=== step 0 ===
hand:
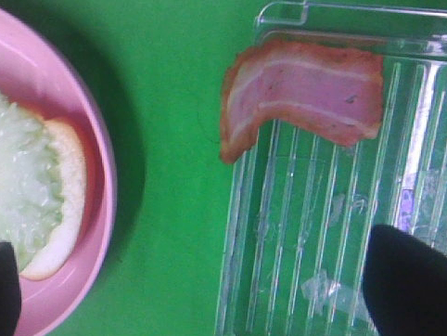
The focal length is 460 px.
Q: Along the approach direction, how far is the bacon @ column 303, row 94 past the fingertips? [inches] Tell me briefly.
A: Close to 5.1 inches.
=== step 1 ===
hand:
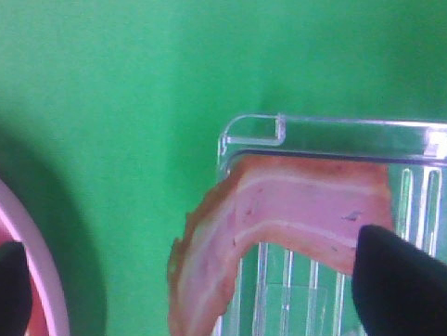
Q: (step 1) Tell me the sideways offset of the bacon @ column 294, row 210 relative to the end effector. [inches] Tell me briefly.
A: That's 1.8 inches to the right.
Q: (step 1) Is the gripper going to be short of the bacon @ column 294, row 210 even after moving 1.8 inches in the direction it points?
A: yes
